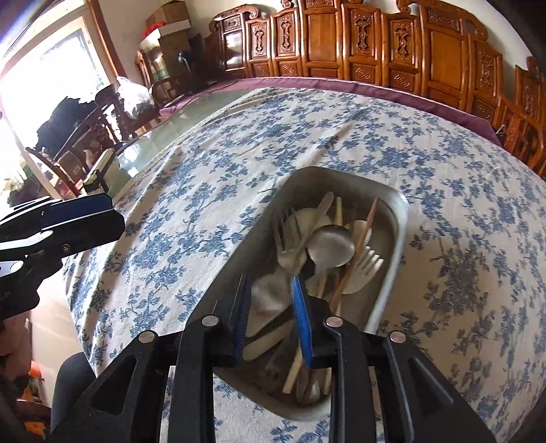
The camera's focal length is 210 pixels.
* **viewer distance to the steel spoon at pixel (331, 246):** 184 mm
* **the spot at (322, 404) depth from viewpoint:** 125 mm
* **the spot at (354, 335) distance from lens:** 67 mm
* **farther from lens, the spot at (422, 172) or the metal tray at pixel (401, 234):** the spot at (422, 172)
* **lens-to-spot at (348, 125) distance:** 353 mm
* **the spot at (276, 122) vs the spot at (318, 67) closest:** the spot at (276, 122)
